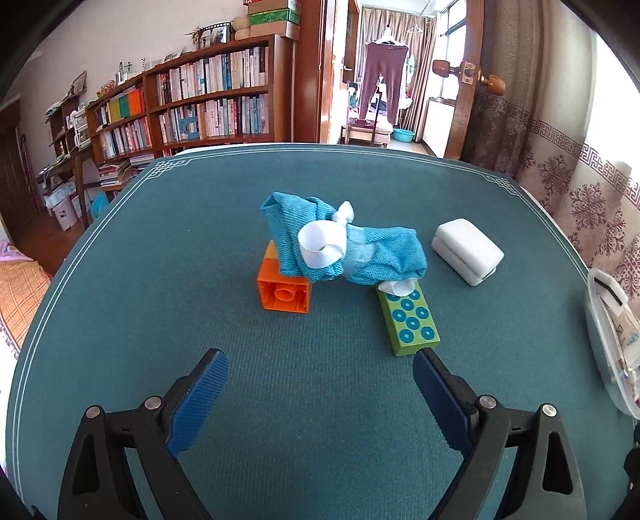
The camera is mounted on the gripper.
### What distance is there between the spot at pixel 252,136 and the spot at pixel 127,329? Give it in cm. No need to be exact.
115

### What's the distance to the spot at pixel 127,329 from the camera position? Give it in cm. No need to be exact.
15

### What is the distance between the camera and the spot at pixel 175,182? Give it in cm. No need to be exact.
30

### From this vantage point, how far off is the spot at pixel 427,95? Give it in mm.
2808

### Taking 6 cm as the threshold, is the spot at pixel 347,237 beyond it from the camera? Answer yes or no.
yes

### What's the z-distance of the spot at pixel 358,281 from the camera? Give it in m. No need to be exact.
0.16

